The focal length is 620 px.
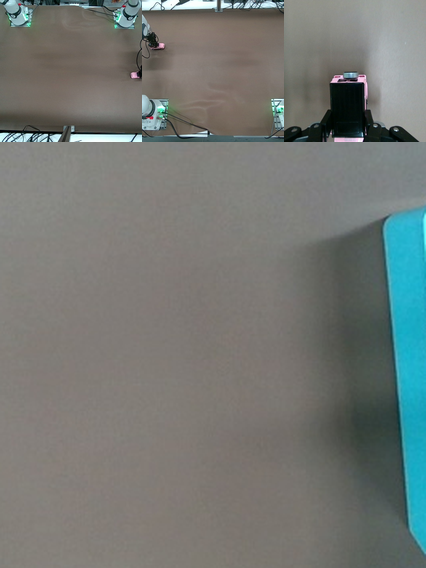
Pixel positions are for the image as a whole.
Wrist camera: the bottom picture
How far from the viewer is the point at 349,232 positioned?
0.54 m

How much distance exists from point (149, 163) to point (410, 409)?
0.991ft

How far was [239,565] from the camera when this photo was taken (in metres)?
0.59

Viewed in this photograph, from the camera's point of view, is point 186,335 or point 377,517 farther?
point 377,517

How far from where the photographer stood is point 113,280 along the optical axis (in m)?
0.52

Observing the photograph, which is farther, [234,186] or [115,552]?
[115,552]

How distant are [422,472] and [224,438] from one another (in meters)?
0.17

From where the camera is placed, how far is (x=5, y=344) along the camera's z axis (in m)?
0.52

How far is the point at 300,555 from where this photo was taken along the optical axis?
599 mm

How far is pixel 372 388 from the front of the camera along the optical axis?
571mm

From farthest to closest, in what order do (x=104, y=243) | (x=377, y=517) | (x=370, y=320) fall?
(x=377, y=517) → (x=370, y=320) → (x=104, y=243)

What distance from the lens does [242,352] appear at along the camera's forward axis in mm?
551

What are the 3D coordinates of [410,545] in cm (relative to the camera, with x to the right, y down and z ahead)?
(18.9, 18.3, 61.0)

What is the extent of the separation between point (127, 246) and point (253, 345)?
0.455ft

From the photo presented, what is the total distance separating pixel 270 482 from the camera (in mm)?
579

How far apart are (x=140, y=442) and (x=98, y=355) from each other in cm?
8.8

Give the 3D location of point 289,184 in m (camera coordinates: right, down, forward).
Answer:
(0.061, -0.140, 0.526)
